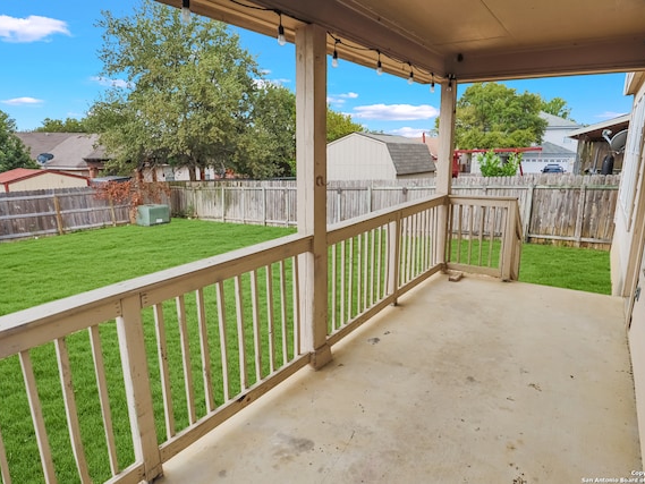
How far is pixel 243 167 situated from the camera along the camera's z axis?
46.5ft

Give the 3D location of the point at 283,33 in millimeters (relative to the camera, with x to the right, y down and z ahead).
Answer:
(-204, -1099, 2130)

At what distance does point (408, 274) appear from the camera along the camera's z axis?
3.98m

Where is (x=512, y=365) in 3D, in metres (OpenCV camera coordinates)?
(1.21, 0.78, 2.59)

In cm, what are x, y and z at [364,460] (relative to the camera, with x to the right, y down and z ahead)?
(18, 95, 175)

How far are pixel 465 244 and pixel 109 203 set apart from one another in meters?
8.72

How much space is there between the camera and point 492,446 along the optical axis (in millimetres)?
1851

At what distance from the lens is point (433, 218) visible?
4.36 meters

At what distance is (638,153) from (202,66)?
11.5 m

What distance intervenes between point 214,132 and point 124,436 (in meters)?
11.4

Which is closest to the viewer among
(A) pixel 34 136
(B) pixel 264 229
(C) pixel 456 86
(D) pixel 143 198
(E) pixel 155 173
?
(C) pixel 456 86

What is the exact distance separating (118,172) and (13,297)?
10.0 m

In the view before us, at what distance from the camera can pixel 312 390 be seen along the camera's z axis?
228 centimetres

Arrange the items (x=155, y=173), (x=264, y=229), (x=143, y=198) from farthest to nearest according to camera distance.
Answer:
(x=155, y=173) → (x=143, y=198) → (x=264, y=229)

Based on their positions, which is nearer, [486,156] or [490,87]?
[486,156]

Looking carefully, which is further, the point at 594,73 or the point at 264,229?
the point at 264,229

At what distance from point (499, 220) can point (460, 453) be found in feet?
24.0

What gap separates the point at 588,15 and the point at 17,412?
4478 millimetres

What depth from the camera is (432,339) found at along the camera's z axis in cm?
295

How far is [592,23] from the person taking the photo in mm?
2927

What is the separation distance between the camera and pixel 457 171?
16.7m

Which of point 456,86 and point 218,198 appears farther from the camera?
point 218,198

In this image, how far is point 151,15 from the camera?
12.8 m
